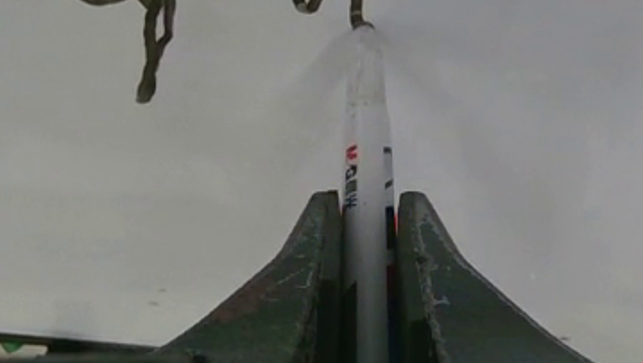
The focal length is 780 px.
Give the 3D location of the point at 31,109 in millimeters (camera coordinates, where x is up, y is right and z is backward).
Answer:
(19, -76, -211)

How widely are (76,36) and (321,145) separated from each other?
0.068 meters

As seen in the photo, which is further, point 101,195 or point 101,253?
point 101,253

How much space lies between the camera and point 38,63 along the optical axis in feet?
0.649

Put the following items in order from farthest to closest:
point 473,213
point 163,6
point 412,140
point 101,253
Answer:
point 101,253
point 473,213
point 412,140
point 163,6

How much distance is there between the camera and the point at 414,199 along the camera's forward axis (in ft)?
0.422

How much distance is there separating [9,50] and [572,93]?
140 millimetres

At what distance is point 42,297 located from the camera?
0.934 ft

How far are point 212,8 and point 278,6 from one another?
1.6 cm

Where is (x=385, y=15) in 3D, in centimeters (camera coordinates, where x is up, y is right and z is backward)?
(3.9, 1.5, -17.7)

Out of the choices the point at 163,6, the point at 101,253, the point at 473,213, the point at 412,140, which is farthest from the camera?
the point at 101,253

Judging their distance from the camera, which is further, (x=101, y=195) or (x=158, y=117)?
(x=101, y=195)

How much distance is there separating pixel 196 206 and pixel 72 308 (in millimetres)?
81

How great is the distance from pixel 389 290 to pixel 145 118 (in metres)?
0.127

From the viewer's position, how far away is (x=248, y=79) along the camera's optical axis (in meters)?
0.196

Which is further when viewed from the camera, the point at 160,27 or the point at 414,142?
the point at 414,142

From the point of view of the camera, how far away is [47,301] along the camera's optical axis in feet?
0.938

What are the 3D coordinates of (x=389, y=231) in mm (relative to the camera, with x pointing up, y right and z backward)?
(-7, 10, -115)

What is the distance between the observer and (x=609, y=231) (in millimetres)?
233

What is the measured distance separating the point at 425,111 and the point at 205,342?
0.433 feet

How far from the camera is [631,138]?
20.1 cm

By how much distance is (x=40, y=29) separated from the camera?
189 millimetres

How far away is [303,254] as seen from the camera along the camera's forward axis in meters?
0.105
